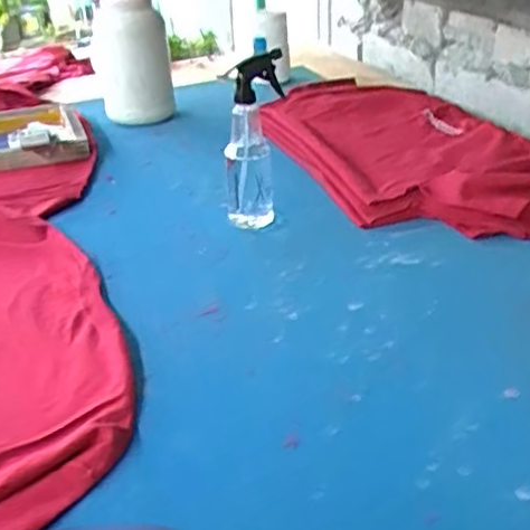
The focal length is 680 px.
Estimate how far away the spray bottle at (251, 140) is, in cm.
98.8
